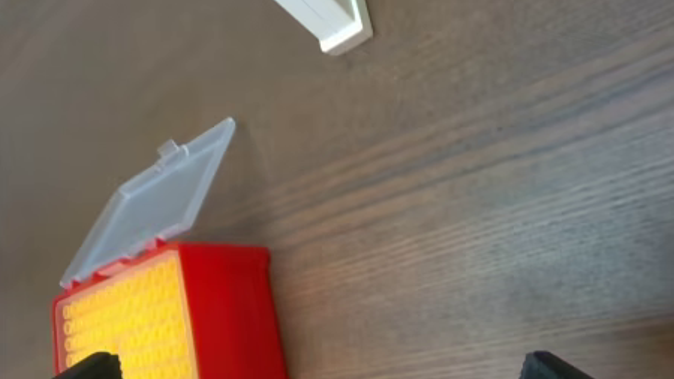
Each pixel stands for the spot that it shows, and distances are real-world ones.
(1) What is the distance between the spot at 48,149 and the spot at 162,62, measured point to point?
Solution: Approximately 169 millimeters.
(2) Determine whether the spot at 625,53 or the spot at 187,54 is closer to the camera.
Solution: The spot at 625,53.
(3) Please report the distance between the lens and the spot at 48,149.
Solution: Approximately 433 millimeters.
(4) Which of the spot at 333,276 and the spot at 162,62 is the camera farther from?
Solution: The spot at 162,62.
(5) Find the depth of the spot at 143,285.
Solution: Approximately 236 millimeters.
(6) Give me the range from the camera to the spot at 372,9.
Solution: Approximately 250 millimeters.
(7) Taking depth into account, what's the distance between the spot at 143,285 and the spot at 625,53?
Solution: Approximately 228 millimeters.
